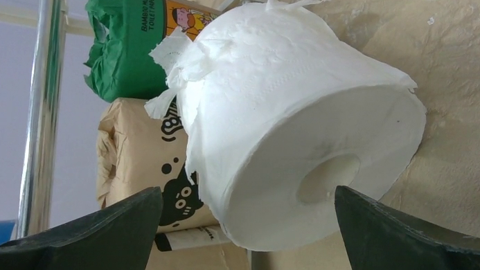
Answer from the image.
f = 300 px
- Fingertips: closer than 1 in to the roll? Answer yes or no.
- No.
